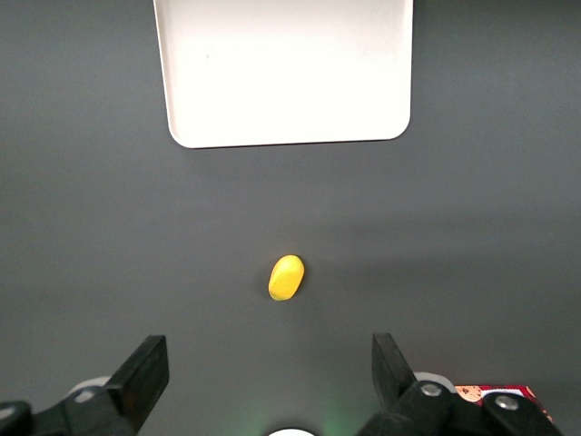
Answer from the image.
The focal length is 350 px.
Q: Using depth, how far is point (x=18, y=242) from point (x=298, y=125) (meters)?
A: 0.527
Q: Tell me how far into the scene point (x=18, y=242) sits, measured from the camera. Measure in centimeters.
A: 61.3
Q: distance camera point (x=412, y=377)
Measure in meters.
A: 0.116
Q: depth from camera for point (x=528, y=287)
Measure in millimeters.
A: 625
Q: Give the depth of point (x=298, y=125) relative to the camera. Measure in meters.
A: 0.561
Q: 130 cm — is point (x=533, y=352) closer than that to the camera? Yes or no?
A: yes
